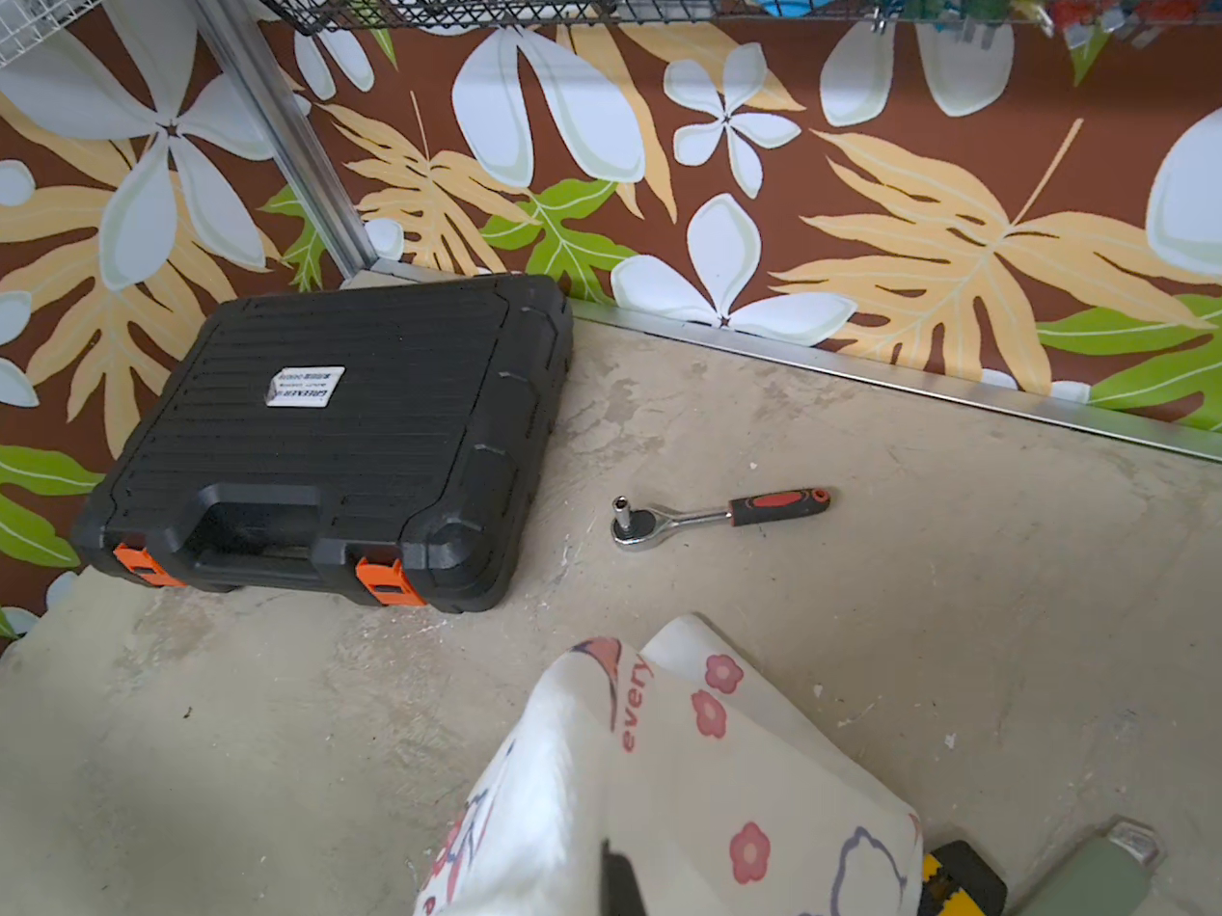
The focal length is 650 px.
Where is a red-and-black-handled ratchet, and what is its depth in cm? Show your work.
Position in the image: (640, 524)
Endpoints: (611, 524), (815, 514)
Size in pixels = √((815 - 611)² + (524 - 514)²) = 204 px
Physical size ≈ 14.0 cm
Depth = focal length · physical size / size in pixels = 650 · 14.0 / 204 = 44.6 cm
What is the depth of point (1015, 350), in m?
0.466
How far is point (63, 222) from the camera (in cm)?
55.7
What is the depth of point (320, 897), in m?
0.397
